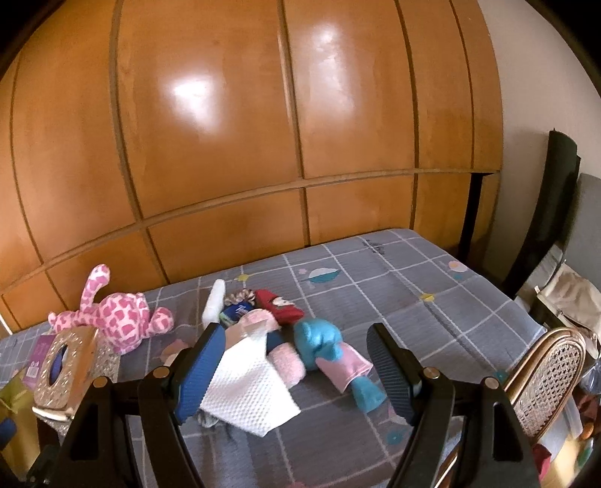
> I need to know which of the bed near <431, 300> and point <445, 187> is farther from the camera.
Point <445, 187>.
> Estimate depth: point <149, 124>.
345 mm.
> How far is point <316, 132> from where the picture was taken?
474 mm.
